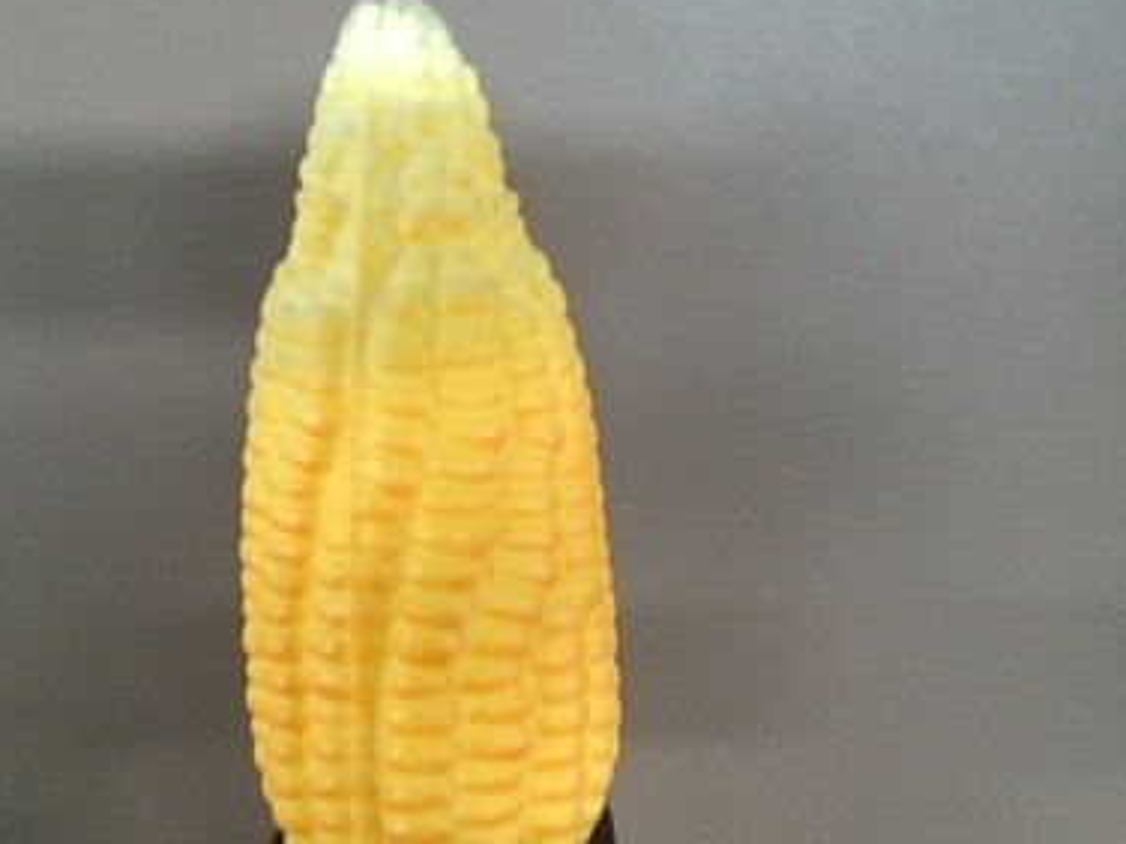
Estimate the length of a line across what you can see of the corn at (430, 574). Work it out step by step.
Actual size ≈ 4.1 cm
Endpoints: (245, 586), (606, 563)
Size in pixels = √((606 - 245)² + (586 - 563)²) = 362 px
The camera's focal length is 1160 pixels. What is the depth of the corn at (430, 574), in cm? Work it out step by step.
Distance = focal length × actual size / size in pixels = 1160 × 4.1 / 362 = 13.1 cm
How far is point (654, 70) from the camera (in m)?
0.194
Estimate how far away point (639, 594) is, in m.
0.221
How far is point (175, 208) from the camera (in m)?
0.205
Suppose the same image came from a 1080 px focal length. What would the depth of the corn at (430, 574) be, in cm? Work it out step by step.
Distance = focal length × actual size / size in pixels = 1080 × 4.1 / 362 = 12.2 cm
